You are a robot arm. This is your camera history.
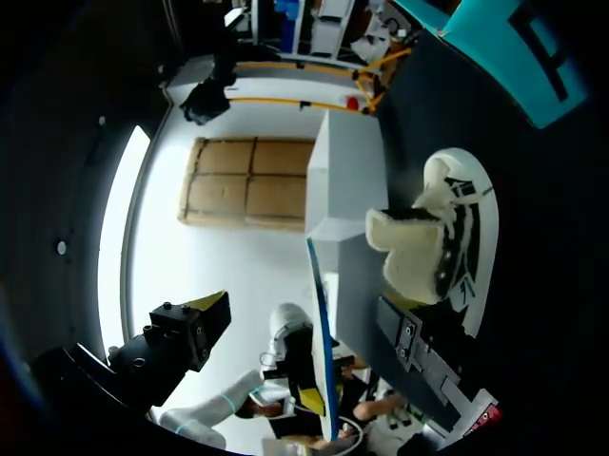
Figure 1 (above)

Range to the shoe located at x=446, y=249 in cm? 14.6
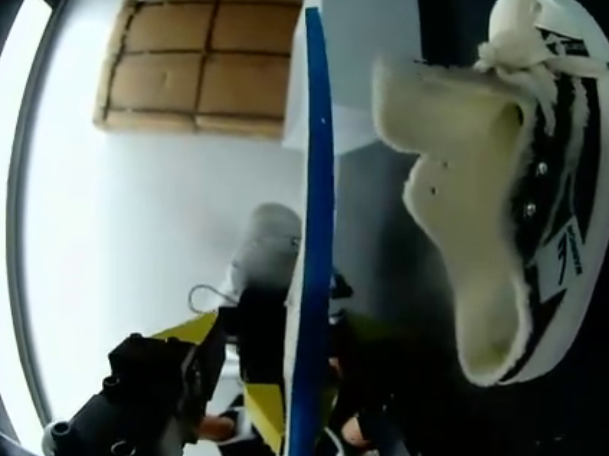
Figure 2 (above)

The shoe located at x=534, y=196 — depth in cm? 9.5
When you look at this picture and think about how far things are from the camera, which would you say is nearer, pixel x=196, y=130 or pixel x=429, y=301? pixel x=429, y=301
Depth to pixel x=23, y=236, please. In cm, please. 131.0
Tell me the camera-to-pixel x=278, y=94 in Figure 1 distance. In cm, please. 185.1
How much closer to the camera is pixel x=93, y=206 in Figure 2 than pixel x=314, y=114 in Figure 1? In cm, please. 44.9
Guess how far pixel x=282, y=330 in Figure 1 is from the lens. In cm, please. 33.7
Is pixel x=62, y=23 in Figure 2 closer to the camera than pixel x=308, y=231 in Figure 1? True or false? False.
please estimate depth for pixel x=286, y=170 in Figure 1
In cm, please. 158.5
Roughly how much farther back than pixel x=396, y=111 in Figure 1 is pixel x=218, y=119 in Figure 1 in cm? 140.6
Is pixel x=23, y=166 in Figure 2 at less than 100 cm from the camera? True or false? False.
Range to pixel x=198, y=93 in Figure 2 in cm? 131.4
